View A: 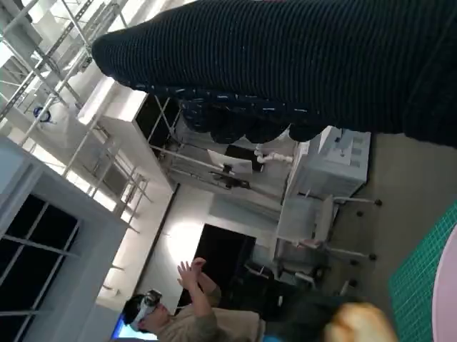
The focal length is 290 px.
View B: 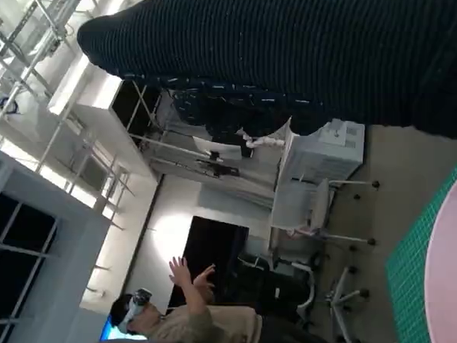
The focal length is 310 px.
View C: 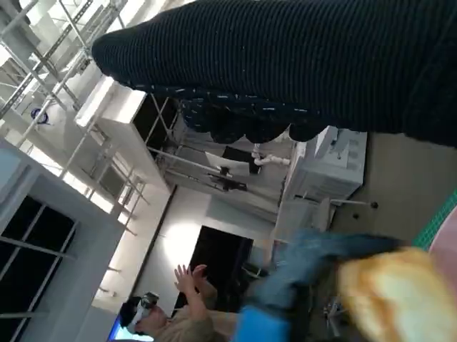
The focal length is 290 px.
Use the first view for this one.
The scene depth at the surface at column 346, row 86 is 7.3 centimeters.
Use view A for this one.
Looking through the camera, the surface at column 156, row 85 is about 9.5 centimeters away.
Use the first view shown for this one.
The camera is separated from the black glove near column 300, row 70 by 7.6 centimeters.
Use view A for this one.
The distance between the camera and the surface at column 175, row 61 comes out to 8.9 centimeters.
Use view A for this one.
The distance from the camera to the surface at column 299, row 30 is 7.4 centimeters.
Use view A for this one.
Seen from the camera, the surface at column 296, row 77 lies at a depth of 7.7 centimeters.
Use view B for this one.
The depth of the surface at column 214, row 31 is 9.1 centimeters.
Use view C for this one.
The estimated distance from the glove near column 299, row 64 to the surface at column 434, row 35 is 3.1 centimeters.
